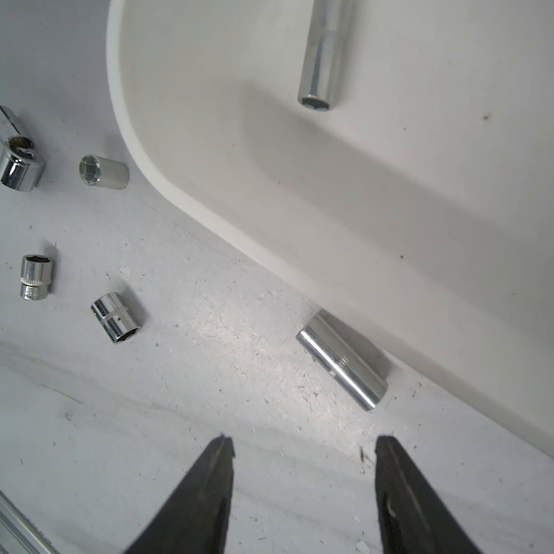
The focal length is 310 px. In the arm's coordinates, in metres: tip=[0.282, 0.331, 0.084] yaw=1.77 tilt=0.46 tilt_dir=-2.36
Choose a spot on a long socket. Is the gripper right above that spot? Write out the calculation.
Long socket: pixel (342, 360)
Spot straight below the gripper: (341, 374)
Gap right in the image ≈ 0.000 m
Gap up in the image ≈ 0.007 m
Image right, in the arm's axes = (cos(yaw), sin(yaw)) = (cos(1.77), sin(1.77)) = (-0.198, 0.980)
Image up, in the arm's axes = (-sin(yaw), cos(yaw)) = (-0.980, -0.198)
Move = gap right × image right + gap up × image up = 0.000 × (-0.198, 0.980) + 0.007 × (-0.980, -0.198) = (-0.007, -0.001) m
Goal = tip + move = (0.282, 0.331) + (-0.007, -0.001) = (0.275, 0.330) m
Length of the move = √((-0.007)² + (-0.001)²) = 0.007 m
Lined up (within 0.02 m)? 0.007 < 0.02, so yes
